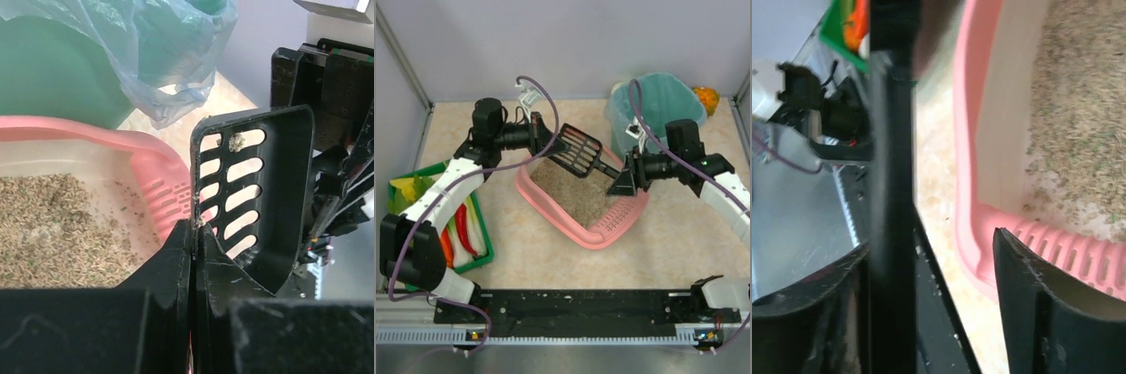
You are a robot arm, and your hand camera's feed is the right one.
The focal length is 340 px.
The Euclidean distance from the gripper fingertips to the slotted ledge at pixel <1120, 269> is 14.8 centimeters.
